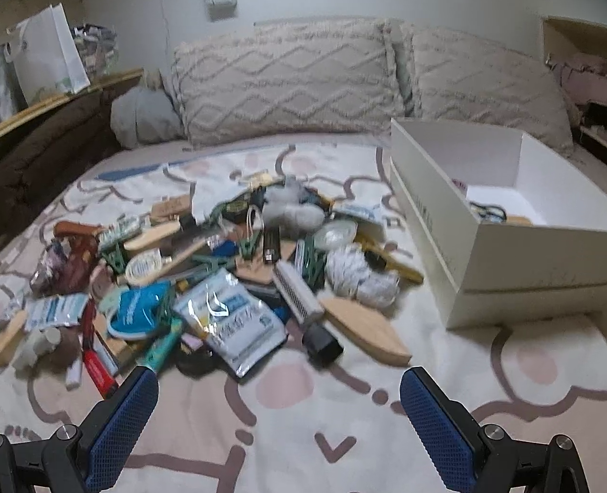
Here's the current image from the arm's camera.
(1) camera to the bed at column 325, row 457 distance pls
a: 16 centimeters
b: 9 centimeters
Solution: a
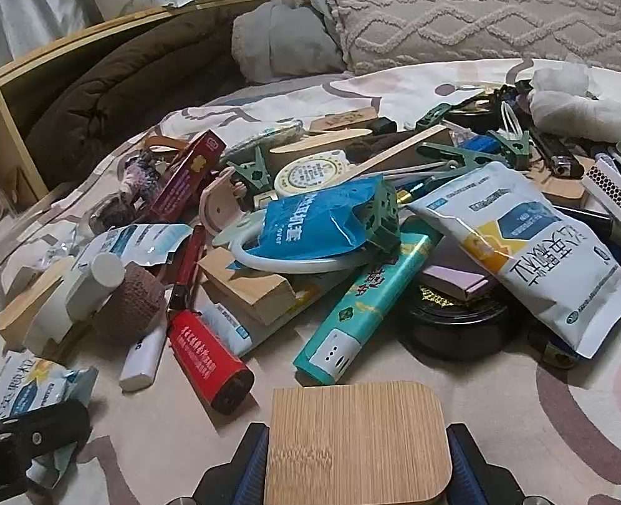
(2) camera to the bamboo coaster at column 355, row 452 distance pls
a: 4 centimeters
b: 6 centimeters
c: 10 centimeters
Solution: c
